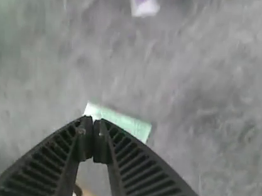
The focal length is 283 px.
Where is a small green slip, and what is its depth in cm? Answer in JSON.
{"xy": [122, 120], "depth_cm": 25.2}
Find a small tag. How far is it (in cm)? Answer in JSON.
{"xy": [141, 2], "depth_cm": 24.2}
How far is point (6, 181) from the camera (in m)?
0.088
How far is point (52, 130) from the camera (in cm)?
24.8
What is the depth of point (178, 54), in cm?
24.9
